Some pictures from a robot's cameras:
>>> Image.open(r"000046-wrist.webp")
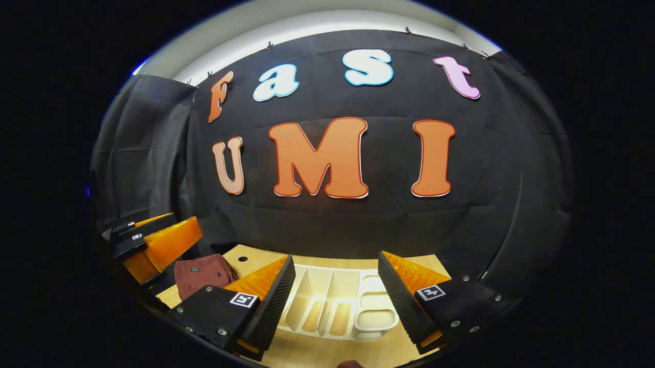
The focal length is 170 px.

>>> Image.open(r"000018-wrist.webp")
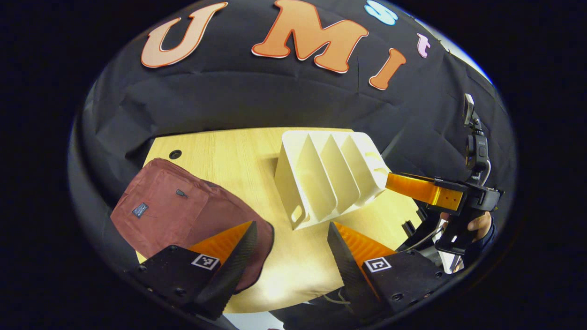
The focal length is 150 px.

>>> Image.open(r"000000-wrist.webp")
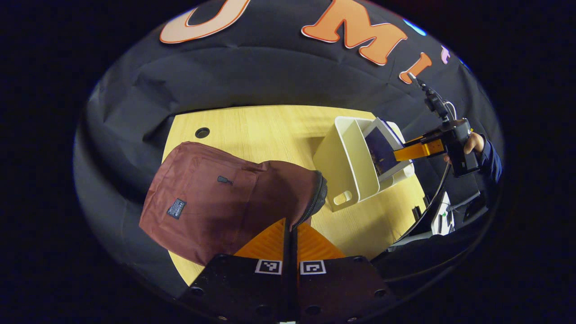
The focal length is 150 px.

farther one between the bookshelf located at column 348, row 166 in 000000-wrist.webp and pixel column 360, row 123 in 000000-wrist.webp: pixel column 360, row 123 in 000000-wrist.webp
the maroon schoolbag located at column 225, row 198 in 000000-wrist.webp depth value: 309 millimetres
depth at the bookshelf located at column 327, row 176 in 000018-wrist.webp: 377 millimetres
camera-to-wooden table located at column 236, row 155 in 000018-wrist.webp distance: 552 millimetres
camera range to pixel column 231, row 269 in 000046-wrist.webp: 530 millimetres
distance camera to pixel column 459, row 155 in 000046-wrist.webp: 445 millimetres
